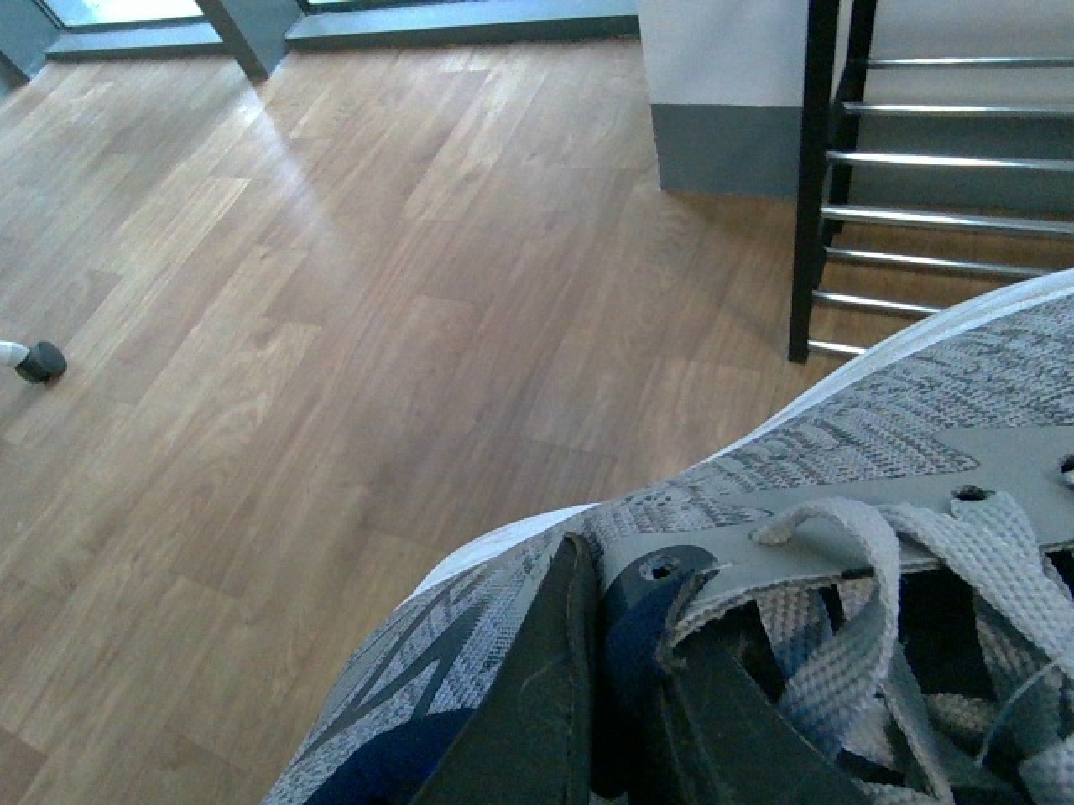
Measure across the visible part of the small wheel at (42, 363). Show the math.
Actual span ~ 5.6 cm
Opposite edges: (28, 379), (57, 349)
Span in pixels = sqrt((57 - 28)**2 + (379 - 349)**2) = 42 px
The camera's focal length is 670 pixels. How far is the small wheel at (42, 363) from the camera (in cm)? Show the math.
Distance = focal length * actual span / span in pixels = 670 * 5.6 / 42 = 89.3 cm
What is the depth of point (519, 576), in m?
0.12
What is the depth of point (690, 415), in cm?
64.5
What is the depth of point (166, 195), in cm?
118.1
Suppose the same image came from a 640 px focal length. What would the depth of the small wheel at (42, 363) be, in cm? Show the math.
Distance = focal length * actual span / span in pixels = 640 * 5.6 / 42 = 85.3 cm
